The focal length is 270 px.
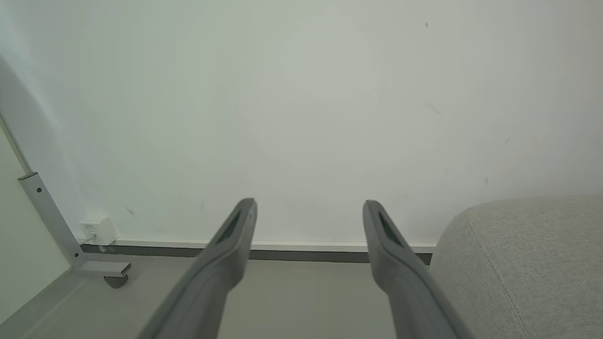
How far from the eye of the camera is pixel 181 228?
873mm

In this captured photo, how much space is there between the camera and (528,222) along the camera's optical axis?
0.328 meters

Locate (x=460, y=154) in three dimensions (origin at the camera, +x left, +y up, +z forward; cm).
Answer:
(-35.8, 3.5, 60.2)

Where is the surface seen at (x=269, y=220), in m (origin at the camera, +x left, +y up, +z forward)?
(0.095, -0.149, 0.789)

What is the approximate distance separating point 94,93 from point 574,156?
116.8 cm

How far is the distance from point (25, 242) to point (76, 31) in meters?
0.558

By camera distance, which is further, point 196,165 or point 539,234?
point 196,165

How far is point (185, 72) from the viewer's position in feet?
2.171

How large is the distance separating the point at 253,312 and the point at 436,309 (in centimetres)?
71.5

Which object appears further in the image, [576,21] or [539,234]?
[576,21]

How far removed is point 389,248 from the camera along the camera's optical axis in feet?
0.262

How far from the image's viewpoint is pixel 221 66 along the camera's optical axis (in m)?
0.639

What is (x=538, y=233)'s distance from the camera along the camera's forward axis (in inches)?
11.99

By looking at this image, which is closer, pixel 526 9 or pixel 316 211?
pixel 526 9

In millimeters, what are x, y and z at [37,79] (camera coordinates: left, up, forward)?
(724, 249, 758)

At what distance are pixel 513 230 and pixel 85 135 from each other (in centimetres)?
103.0

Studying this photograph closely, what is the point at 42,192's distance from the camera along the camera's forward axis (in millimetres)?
732

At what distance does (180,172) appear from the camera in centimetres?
78.2

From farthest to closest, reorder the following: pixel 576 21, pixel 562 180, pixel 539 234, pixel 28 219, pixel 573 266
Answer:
1. pixel 28 219
2. pixel 562 180
3. pixel 576 21
4. pixel 539 234
5. pixel 573 266

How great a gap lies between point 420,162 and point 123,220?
0.938 metres

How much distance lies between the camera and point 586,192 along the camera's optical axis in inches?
22.39

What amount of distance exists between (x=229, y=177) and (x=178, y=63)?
0.298m

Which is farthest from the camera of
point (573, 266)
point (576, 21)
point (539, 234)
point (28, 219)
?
point (28, 219)
